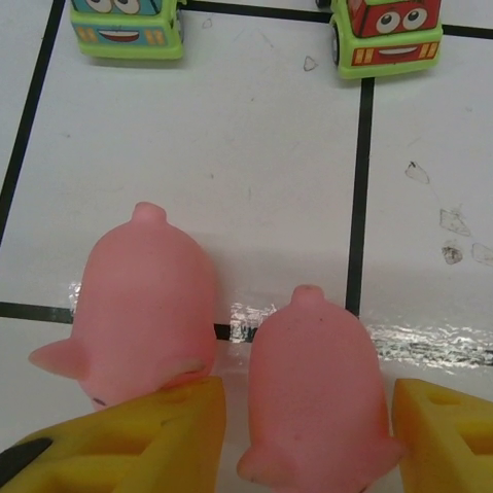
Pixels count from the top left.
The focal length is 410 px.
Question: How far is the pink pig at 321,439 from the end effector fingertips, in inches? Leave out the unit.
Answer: 0.6

